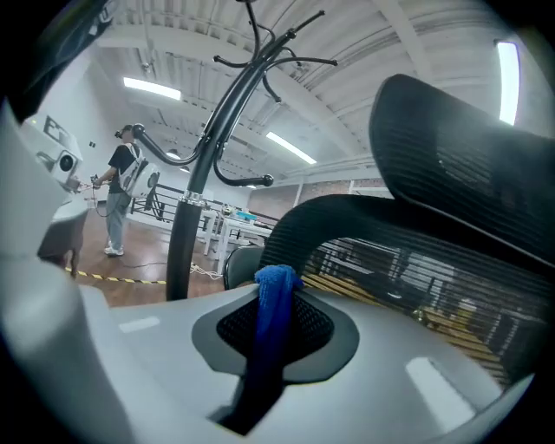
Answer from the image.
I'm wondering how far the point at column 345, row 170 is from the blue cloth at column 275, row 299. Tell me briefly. Best guess: 362.2 centimetres.
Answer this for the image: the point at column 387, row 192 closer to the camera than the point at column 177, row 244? No.
